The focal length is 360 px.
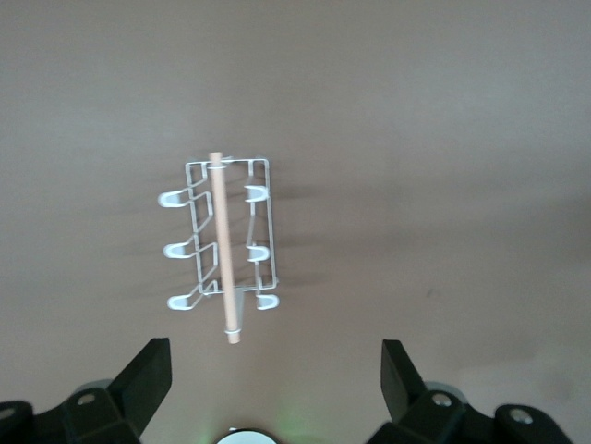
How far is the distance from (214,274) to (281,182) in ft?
0.66

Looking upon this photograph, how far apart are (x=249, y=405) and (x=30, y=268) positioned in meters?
0.47

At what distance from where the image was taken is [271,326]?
0.67 meters

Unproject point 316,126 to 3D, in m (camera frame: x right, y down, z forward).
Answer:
(0.030, -0.168, 0.605)

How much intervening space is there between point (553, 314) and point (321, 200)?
21.46 inches

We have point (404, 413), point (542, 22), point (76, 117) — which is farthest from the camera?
point (542, 22)

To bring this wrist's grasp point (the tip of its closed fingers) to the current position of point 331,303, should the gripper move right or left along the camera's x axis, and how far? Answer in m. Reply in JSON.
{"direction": "right", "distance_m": 0.072}

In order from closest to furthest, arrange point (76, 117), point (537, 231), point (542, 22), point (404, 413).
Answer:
point (404, 413) → point (76, 117) → point (542, 22) → point (537, 231)

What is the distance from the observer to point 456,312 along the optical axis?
70.5cm

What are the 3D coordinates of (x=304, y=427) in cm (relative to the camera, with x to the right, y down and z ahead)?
(1.2, 41.0, 72.3)

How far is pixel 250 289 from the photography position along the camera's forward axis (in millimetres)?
643

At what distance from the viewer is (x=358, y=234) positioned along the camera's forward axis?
0.65 m

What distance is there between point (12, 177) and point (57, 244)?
0.13 metres

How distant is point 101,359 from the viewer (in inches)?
25.52

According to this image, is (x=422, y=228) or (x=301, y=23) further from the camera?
(x=422, y=228)

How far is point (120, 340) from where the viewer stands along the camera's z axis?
645mm

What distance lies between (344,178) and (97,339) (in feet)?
1.74

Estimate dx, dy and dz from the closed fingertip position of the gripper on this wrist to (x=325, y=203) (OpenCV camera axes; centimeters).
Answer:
(5.8, -10.1, 46.9)

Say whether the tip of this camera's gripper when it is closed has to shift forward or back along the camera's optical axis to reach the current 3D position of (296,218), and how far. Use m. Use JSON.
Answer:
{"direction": "forward", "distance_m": 0.469}

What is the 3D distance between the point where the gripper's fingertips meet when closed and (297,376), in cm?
58.1

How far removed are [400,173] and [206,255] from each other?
1.225ft

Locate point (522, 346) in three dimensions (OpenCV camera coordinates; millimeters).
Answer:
(466, 250, 738)

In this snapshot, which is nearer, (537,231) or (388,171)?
(388,171)

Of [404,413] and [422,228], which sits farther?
[422,228]

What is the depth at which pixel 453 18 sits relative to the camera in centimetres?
59.3

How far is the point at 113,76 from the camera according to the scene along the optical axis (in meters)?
0.56

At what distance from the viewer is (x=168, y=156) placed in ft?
1.94
